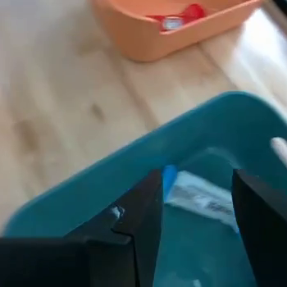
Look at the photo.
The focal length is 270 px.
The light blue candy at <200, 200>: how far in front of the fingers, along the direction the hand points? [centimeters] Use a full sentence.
Depth-wise, along the approach, the light blue candy at <200, 200> lies in front of the fingers by 9 centimeters.
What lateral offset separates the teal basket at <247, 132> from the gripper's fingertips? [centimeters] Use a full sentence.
The lateral move that lines the hand up with the teal basket at <247, 132> is 5 centimeters to the right.
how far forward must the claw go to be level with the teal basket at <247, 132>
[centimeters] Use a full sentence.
The remaining forward travel before the fingers are even with the teal basket at <247, 132> is 12 centimeters.
